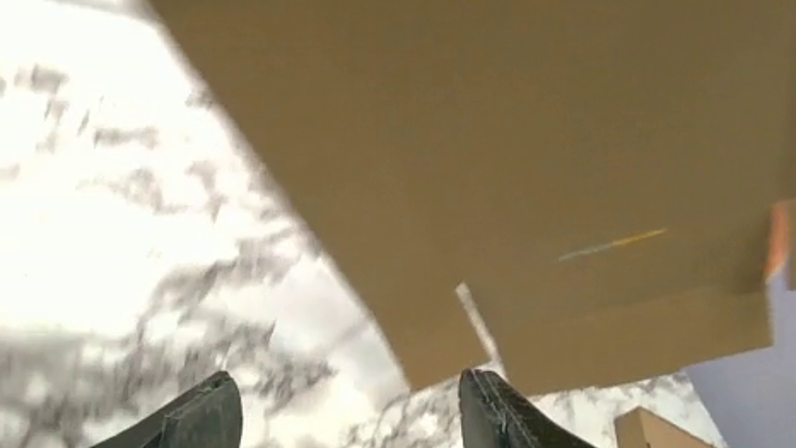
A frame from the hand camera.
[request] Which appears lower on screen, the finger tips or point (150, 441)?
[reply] Point (150, 441)
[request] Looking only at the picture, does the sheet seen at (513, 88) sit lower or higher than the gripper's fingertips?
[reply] Higher
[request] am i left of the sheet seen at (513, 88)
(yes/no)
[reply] Yes
